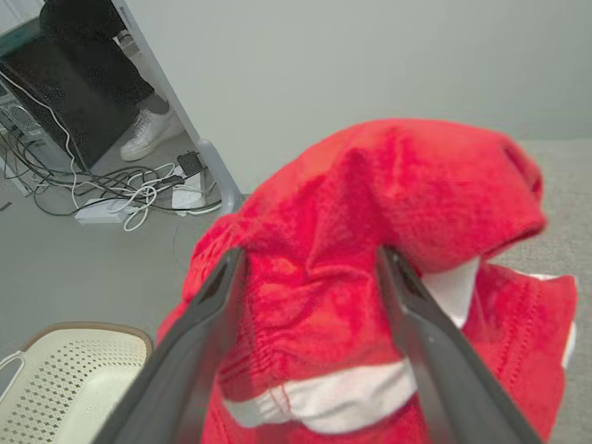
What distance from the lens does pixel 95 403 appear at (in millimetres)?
552

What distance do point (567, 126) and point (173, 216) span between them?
0.899 metres

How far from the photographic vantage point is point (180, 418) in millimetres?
62

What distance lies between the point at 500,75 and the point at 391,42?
0.167 metres

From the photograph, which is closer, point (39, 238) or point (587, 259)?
point (587, 259)

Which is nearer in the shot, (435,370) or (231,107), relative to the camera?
(435,370)

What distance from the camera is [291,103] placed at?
0.590m

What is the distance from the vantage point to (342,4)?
0.455 meters

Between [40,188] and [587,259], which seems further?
[40,188]

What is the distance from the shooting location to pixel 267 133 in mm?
658

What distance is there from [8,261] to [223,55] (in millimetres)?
951

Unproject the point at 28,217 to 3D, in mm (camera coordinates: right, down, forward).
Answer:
(-917, -16, 1154)

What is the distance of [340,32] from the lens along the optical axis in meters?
0.481

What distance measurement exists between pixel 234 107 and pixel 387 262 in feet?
1.992

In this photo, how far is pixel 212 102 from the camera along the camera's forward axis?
64.1 cm

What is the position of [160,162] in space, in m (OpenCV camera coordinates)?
(-0.468, -0.207, 1.167)

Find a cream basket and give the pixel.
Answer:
(62, 371)

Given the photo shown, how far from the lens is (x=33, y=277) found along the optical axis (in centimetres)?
91.8
